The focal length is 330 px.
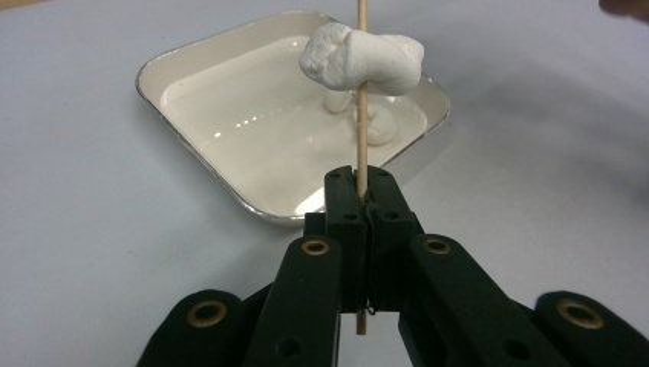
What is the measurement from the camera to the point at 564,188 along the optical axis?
0.200 metres

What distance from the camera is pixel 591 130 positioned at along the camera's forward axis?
0.237m

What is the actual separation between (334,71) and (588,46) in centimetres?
33.3

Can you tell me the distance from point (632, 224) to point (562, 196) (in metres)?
0.039

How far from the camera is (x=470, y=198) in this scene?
0.188m

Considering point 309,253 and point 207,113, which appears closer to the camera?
point 309,253

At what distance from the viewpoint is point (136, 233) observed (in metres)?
0.156

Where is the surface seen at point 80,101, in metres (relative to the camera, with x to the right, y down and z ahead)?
(-0.151, -0.051, 0.203)

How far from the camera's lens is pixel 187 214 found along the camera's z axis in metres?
0.164

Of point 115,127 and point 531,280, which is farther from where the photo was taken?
point 115,127

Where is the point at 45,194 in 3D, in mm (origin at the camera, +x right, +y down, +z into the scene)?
(-138, 5, 163)

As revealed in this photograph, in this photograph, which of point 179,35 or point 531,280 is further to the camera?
point 179,35

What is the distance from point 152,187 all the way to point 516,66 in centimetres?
29.0

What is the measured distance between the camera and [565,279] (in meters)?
0.164

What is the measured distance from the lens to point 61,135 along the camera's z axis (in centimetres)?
18.6

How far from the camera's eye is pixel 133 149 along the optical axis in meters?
0.186

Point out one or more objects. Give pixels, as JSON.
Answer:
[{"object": "thin wooden skewer", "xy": [362, 129]}, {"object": "white square enamel tray", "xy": [184, 136]}]

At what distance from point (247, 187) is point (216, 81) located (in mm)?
92
